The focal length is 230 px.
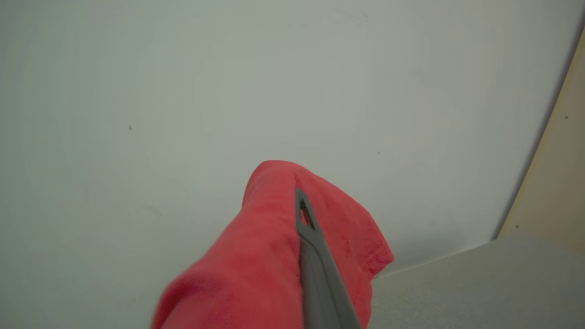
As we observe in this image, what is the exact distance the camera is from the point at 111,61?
0.33 metres

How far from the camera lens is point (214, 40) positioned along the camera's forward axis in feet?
1.18

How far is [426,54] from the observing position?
45.9 cm

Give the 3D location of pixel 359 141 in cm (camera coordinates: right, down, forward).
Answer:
(15.4, -9.3, 49.5)

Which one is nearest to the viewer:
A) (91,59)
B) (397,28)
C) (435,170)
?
(91,59)

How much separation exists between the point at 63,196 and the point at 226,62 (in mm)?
364

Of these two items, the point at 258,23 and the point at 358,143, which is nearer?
the point at 258,23

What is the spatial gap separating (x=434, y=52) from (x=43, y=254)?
0.88 meters

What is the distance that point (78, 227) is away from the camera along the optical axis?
0.39 metres

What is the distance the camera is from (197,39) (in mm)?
351

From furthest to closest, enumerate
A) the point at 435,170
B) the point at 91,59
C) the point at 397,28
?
the point at 435,170 → the point at 397,28 → the point at 91,59

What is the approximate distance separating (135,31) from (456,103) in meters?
0.67

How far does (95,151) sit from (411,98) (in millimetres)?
624

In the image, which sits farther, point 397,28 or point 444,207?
point 444,207

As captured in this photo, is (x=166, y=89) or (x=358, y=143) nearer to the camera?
(x=166, y=89)

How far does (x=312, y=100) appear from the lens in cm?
43.5

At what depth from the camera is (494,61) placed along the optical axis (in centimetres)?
52.3

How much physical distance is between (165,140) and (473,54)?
0.69 m

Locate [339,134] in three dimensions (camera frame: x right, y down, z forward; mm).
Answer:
(105, -104, 475)

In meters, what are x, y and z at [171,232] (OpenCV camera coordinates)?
(-0.241, 0.100, 0.447)

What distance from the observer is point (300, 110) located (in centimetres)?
43.5

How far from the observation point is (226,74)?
1.246ft

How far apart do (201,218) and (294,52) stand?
366mm
